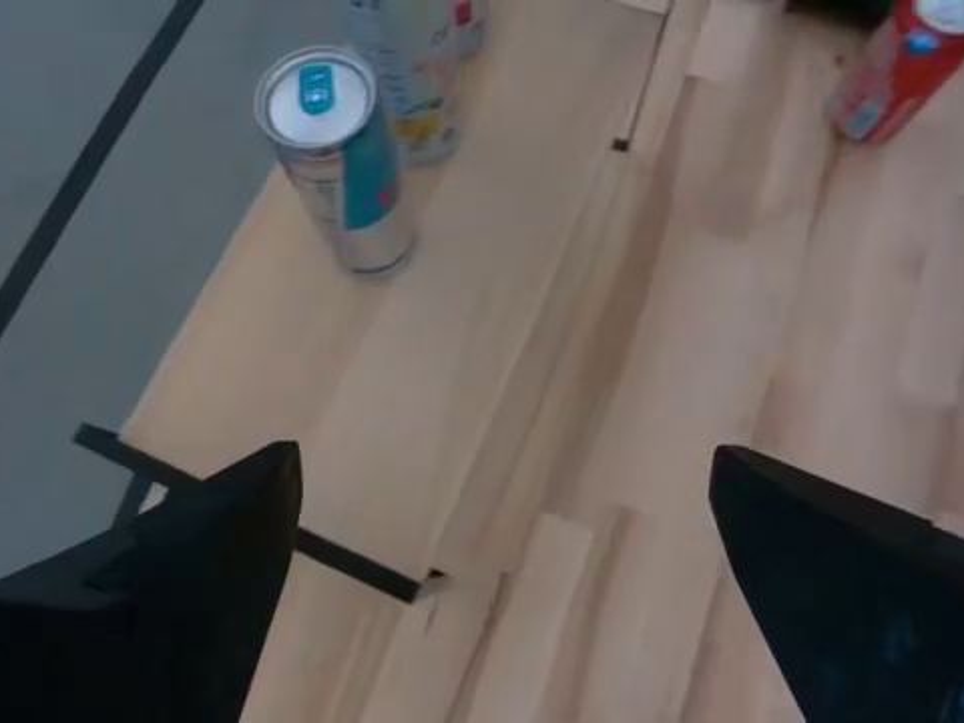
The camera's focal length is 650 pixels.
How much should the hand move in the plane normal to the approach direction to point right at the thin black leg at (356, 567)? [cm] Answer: 6.3 cm left; 14.2 cm down
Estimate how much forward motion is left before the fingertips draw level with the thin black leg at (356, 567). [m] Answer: 0.165 m
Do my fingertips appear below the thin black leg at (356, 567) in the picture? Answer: no
